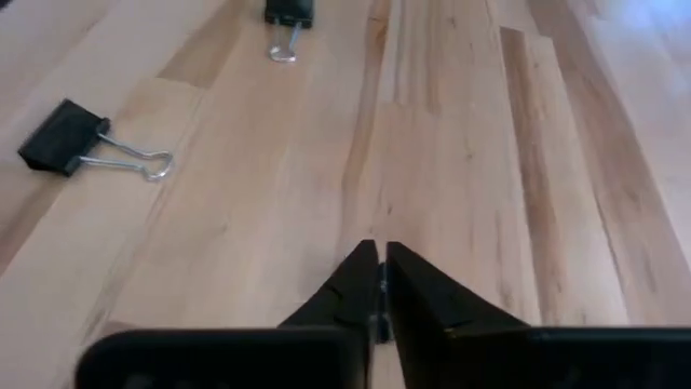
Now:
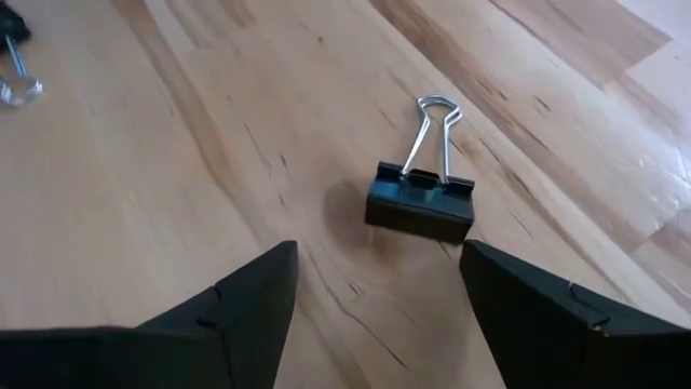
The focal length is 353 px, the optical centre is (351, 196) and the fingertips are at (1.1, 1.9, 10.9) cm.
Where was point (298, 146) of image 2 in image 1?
[404, 208]
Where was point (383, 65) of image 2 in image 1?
[496, 206]
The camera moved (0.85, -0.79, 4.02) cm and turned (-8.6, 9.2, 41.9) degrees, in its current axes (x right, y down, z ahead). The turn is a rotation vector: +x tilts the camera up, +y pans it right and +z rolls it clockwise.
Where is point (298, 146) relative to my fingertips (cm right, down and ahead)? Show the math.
Same point in image 1: (404, 208)
Lens distortion: small
Corrected for the turn = (404, 208) rotated by (8.6, -9.2, -41.9) degrees = (328, 141)
Shift in x = 328 - 298 = 30 px
Pixels from centre = 328 - 351 = -23 px
Depth = (focal length * move right - pixels from centre * move ahead) / shift = (353 * 0.85 - (-23) * 4.02) / 30 = (300.05 - (-92.46)) / 30 = 392.51 / 30 = 13.1 cm
Right of the camera = (x - centre x) * depth / focal length = (298 - 351) * 13.1 / 353 = -2.0 cm
Down from the camera = (y - centre y) * depth / focal length = (146 - 196) * 13.1 / 353 = -1.9 cm
Offset = (right, down, depth) - fingertips = (-2.0, -1.9, 13.1) - (1.1, 1.9, 10.9) = (-3.1, -3.8, 2.2) cm
Would the fingertips close on that exact spot? no
